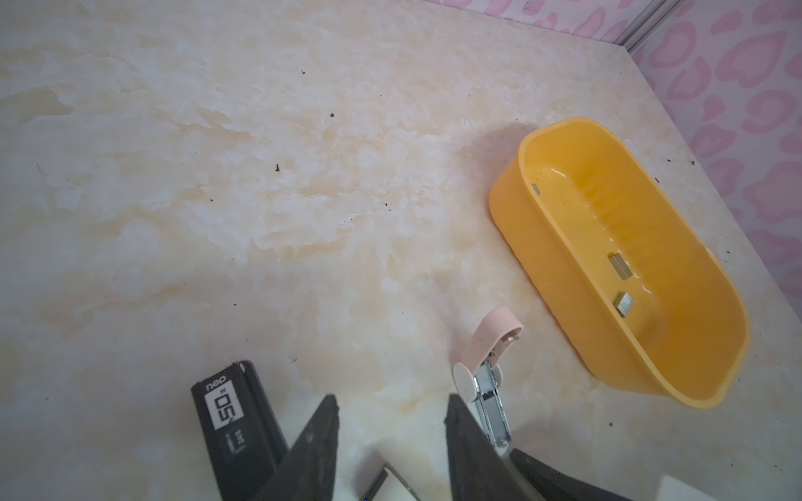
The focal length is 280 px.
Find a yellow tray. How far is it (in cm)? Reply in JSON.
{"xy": [542, 260], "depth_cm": 25.0}
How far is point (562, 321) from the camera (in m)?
0.26
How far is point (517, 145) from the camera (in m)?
0.35
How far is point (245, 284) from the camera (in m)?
0.20
